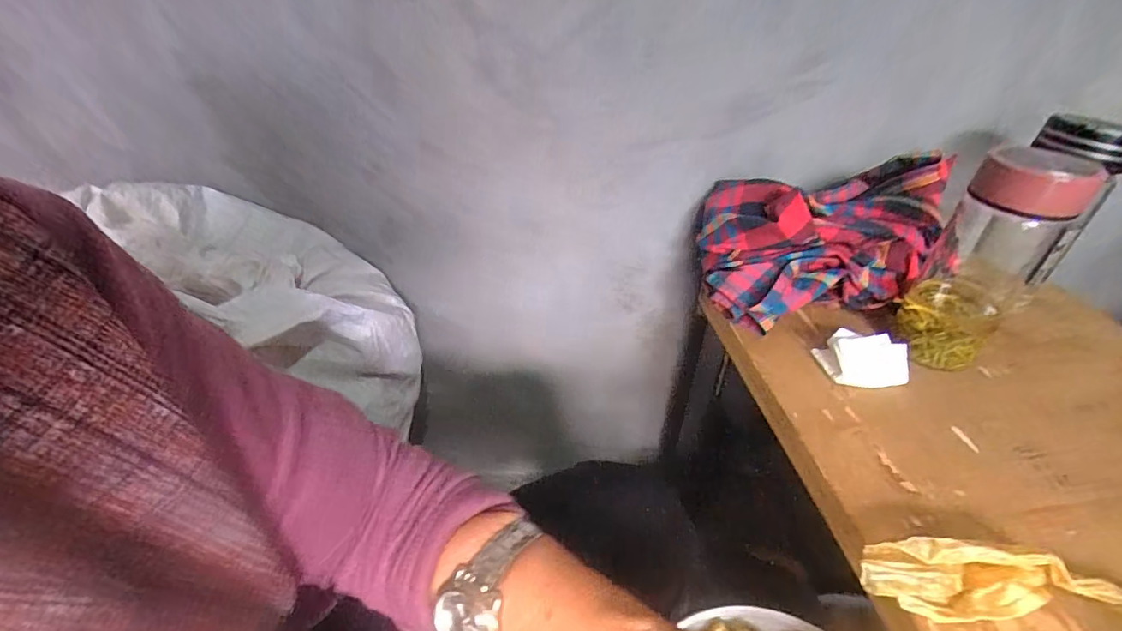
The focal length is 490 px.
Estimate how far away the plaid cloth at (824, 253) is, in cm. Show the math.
Endpoints: (699, 263), (943, 228)
Actual size ≈ 25.6 cm
Apparent size = sqrt((943 - 699)^2 + (263 - 228)^2) = 246 px
Depth = focal length * actual size / apparent size = 490 * 25.6 / 246 = 51.0 cm
